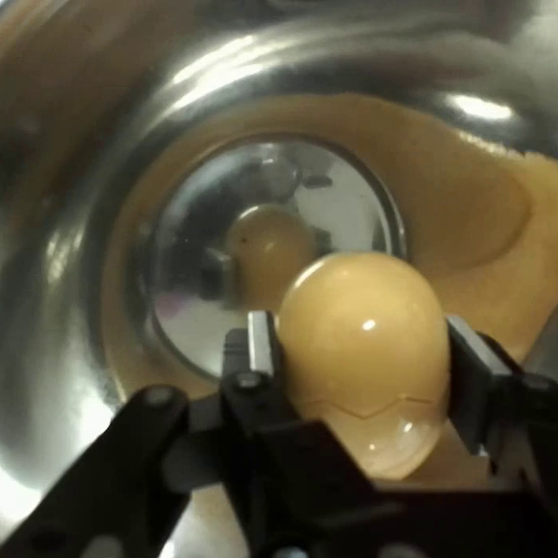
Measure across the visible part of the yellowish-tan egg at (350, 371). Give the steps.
True size ~ 4.1 cm
Endpoints: (291, 386), (449, 347)
Apparent size = sqrt((449 - 291)**2 + (386 - 347)**2) = 163 px
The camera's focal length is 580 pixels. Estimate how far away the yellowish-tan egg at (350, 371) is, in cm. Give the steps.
Depth = focal length * true size / apparent size = 580 * 4.1 / 163 = 14.6 cm
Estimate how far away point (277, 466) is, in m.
0.09
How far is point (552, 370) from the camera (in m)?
0.19
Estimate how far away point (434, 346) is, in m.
0.14
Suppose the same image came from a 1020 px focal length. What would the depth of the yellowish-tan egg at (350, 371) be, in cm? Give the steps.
Depth = focal length * true size / apparent size = 1020 * 4.1 / 163 = 25.7 cm
